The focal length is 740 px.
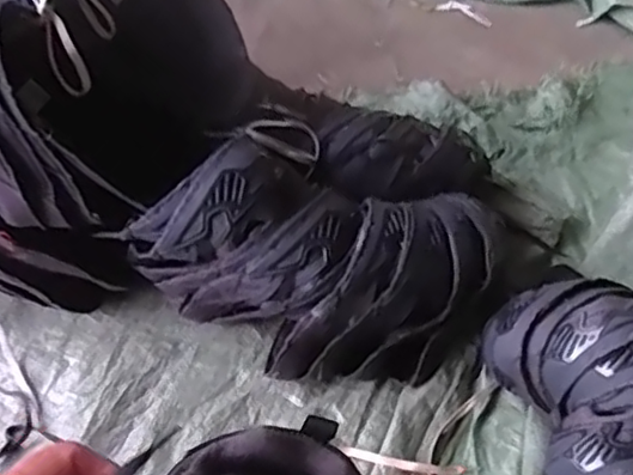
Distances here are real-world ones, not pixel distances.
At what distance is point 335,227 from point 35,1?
358 millimetres

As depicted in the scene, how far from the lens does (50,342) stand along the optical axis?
0.922 meters

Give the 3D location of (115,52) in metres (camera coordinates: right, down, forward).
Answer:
(-0.216, -0.195, 0.859)

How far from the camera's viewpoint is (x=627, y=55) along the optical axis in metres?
1.184

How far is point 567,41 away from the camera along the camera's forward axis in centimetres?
121.9

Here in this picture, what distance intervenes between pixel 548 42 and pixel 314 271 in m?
0.682

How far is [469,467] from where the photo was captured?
801 millimetres

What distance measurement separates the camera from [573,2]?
1.248 metres

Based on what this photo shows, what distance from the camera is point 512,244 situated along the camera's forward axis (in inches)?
35.59

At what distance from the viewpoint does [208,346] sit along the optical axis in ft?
2.975

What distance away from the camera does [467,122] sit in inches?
42.14

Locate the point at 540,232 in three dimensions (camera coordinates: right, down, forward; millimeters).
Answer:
(293, -3, 962)

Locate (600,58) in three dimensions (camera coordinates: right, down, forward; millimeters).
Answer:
(449, -276, 1192)

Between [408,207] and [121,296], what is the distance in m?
0.367

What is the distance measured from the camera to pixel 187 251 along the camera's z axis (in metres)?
0.798
